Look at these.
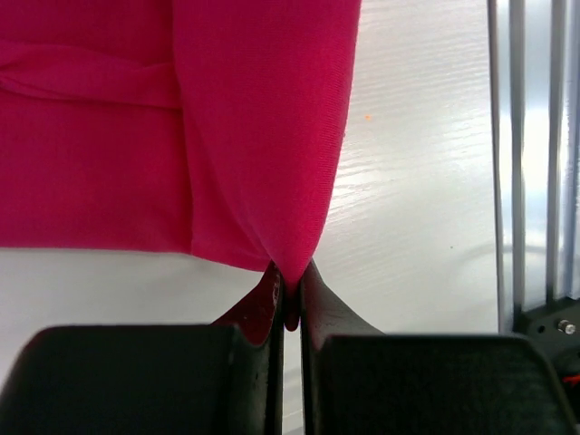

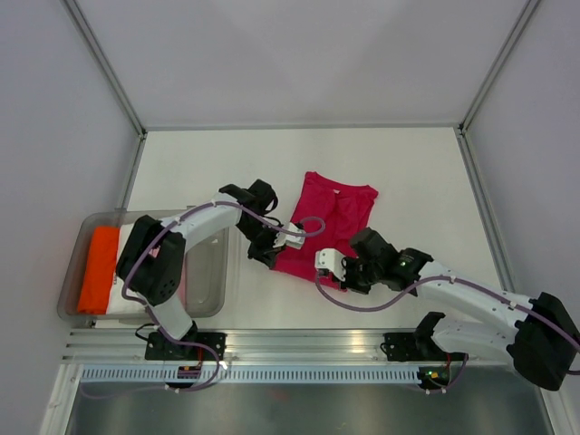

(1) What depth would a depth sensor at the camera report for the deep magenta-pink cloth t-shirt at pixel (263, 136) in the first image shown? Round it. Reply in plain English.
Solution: It's roughly 14 cm from the lens.
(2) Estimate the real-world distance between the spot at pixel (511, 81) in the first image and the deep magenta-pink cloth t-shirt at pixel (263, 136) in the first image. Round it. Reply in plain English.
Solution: That's roughly 17 cm.
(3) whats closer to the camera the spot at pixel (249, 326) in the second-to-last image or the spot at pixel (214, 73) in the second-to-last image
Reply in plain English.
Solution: The spot at pixel (249, 326) in the second-to-last image, by the look of it.
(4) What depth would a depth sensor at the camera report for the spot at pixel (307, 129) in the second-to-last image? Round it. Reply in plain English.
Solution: Somewhere near 13 cm.
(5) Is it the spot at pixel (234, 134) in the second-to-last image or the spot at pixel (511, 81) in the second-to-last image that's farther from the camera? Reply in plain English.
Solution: The spot at pixel (511, 81) in the second-to-last image, by depth.
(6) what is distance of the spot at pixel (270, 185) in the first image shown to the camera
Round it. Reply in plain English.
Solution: 14 cm or so.
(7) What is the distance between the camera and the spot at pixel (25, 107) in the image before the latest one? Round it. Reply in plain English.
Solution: Approximately 15 cm.
